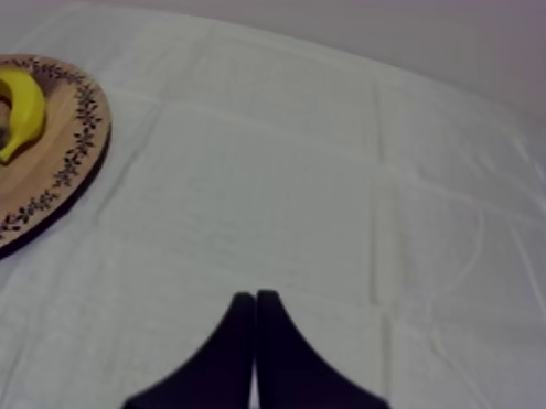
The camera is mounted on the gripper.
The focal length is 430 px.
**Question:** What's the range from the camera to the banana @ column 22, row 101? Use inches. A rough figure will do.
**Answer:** 13 inches

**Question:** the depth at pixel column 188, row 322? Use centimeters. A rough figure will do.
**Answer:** 27 centimeters

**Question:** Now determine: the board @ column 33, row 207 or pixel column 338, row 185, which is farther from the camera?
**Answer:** pixel column 338, row 185

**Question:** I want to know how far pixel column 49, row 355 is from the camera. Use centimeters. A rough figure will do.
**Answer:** 23 centimeters

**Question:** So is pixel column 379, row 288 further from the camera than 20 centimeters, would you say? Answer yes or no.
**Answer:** yes

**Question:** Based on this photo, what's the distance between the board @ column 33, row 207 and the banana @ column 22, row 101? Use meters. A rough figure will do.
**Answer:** 0.11 meters

